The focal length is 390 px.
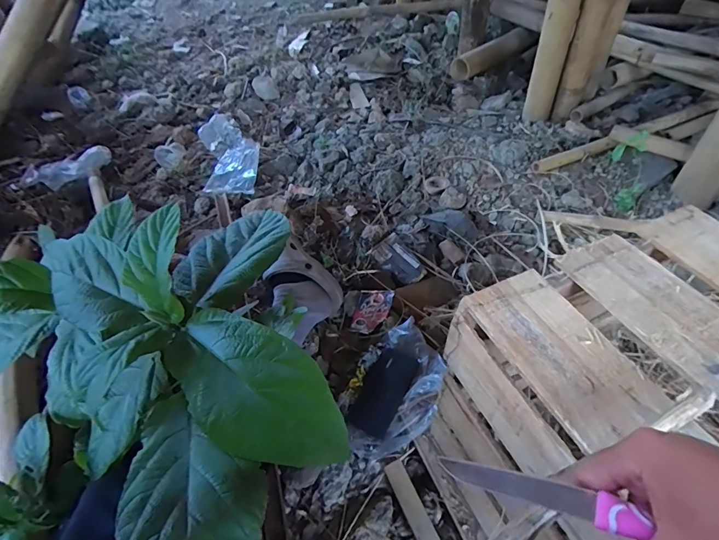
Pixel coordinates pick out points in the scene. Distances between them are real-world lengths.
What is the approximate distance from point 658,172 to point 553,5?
527 mm

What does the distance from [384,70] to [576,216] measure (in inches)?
35.56

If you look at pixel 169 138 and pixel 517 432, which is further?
pixel 169 138

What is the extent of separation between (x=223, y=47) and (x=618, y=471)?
6.659 feet

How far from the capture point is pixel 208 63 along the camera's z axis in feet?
5.400

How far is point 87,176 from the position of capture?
107.0cm

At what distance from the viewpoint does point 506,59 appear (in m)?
1.469

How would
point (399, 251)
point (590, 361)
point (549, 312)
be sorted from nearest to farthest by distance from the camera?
point (590, 361)
point (549, 312)
point (399, 251)

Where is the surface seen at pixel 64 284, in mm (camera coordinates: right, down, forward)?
(-340, 17, 450)

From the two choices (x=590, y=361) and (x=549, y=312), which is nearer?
(x=590, y=361)

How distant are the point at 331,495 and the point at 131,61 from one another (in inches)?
71.66

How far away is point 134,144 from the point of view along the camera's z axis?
1.315 metres

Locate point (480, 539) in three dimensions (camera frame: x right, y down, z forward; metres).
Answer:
(0.180, 0.399, 0.577)

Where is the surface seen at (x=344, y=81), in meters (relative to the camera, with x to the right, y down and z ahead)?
(-0.055, -0.712, 1.477)

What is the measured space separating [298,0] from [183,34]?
1.986ft

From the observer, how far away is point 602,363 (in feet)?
1.149

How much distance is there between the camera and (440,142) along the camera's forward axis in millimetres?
1217

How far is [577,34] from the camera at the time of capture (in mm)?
1070

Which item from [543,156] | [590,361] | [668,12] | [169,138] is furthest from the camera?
[668,12]

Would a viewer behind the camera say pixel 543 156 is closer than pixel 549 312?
No

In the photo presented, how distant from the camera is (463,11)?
1.413 meters

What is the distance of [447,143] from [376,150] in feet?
0.738

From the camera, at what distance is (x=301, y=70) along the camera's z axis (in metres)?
1.551
